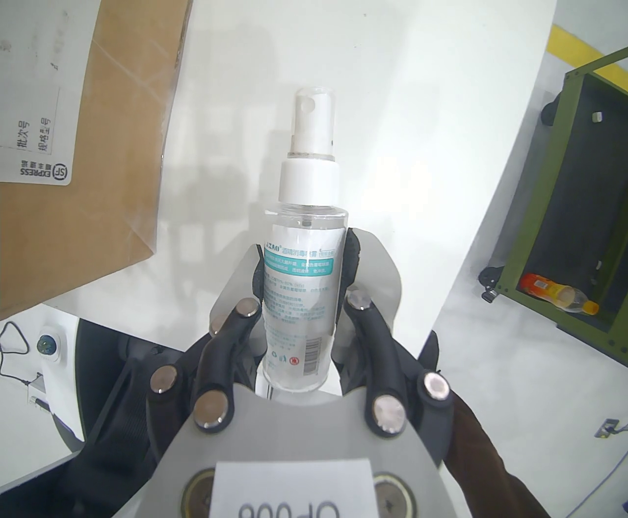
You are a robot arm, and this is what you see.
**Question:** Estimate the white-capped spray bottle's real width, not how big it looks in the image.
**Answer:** approximately 3.6 cm

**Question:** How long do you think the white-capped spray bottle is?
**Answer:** approximately 15.0 cm

